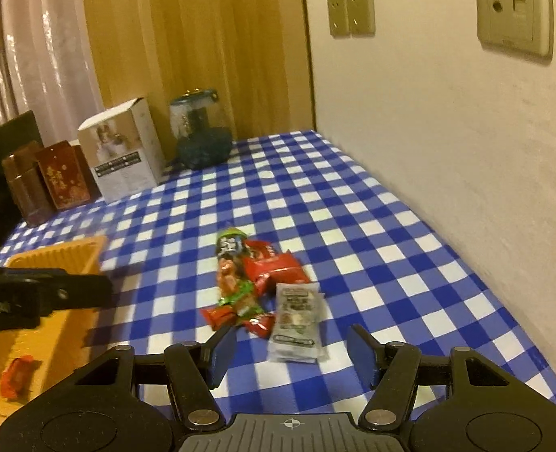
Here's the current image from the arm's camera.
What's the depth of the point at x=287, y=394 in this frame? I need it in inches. 8.5 inches.
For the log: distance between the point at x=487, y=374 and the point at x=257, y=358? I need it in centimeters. 21.6 centimeters.
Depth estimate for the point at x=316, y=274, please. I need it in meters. 0.329 meters.
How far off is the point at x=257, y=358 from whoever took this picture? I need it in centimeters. 24.9 centimeters.
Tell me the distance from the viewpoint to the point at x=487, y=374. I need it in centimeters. 6.3 centimeters.
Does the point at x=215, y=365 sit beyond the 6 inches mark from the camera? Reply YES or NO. NO.
